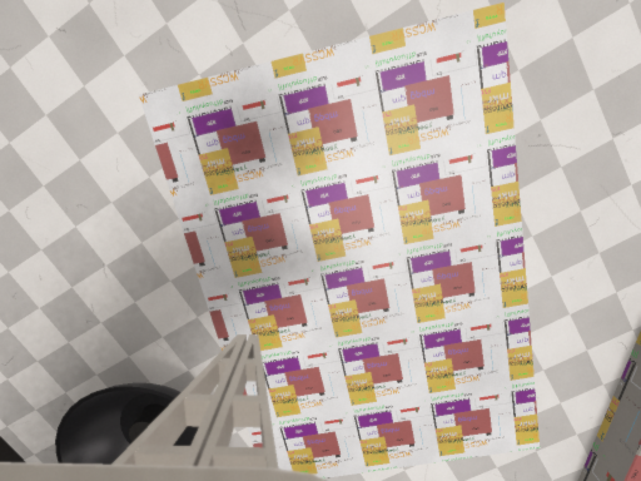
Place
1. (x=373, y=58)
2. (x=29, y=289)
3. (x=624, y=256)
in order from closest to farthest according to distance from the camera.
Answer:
(x=373, y=58)
(x=624, y=256)
(x=29, y=289)

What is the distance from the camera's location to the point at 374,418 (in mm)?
269

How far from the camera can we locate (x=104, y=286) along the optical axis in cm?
24.9

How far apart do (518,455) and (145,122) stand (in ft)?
1.136

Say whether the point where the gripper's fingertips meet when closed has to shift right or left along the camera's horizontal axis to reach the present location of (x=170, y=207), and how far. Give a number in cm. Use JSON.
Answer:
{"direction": "left", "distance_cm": 7.1}

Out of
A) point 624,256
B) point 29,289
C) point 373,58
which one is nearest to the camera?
point 373,58

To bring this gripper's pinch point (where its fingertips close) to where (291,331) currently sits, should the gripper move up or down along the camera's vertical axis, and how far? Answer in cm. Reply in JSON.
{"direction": "down", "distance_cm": 2.9}

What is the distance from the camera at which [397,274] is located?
9.38 inches

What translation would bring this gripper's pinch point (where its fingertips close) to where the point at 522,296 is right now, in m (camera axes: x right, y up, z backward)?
(0.156, -0.002, -0.115)

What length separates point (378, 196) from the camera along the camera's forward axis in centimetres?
22.5

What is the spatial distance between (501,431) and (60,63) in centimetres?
37.7

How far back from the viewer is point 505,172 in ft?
0.716

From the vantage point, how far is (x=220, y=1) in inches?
7.89

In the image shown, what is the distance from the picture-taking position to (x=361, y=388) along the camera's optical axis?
0.262 metres

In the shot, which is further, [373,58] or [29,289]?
[29,289]

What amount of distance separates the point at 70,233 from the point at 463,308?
0.865 feet

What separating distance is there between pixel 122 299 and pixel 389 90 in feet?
0.724

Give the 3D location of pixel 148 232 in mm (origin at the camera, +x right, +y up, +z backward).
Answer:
(-112, 5, -237)

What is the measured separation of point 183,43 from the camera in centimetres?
20.7

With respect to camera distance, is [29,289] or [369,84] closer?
[369,84]

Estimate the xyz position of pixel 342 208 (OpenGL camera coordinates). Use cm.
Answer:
(1.4, 2.0, -22.8)

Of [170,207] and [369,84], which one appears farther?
[170,207]

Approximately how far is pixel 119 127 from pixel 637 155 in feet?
1.007

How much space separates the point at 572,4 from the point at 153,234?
0.275 m

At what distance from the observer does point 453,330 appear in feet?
0.811

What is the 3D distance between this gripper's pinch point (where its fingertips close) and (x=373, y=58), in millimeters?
167

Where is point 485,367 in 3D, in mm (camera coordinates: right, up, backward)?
(114, -88, -254)
